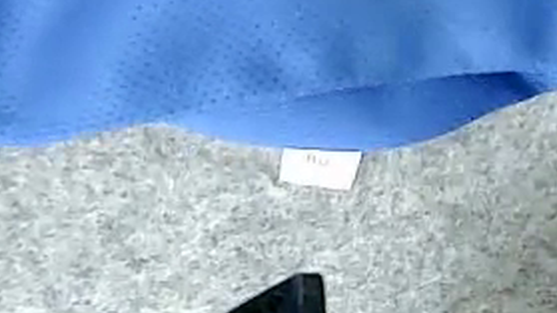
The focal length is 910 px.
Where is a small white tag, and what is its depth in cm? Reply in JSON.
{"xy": [322, 168], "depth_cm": 16.4}
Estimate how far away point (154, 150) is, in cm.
16.1
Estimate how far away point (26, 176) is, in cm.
16.4
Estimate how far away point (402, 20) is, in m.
0.143
